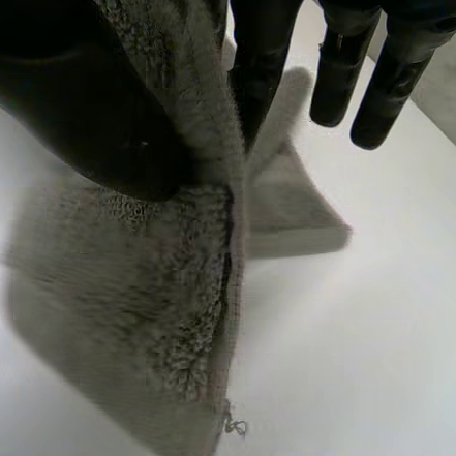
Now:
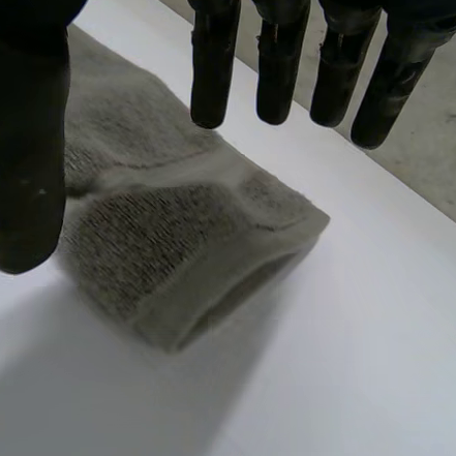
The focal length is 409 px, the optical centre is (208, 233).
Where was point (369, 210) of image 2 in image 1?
out of view
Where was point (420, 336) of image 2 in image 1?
out of view
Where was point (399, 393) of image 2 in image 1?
[444, 430]
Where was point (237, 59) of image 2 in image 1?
[370, 60]
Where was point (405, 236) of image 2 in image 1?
out of view
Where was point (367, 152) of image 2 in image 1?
out of view
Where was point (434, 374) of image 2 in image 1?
out of view
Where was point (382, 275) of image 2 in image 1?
out of view
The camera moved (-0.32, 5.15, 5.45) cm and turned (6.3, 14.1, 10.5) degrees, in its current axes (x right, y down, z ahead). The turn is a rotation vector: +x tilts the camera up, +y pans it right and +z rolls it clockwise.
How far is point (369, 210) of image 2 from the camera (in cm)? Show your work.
Match in image 1: out of view, so can't triangulate
Depth by eye ≈ 49.1 cm
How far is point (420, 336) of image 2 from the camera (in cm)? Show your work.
Match in image 1: out of view, so can't triangulate
Depth by eye ≈ 37.2 cm
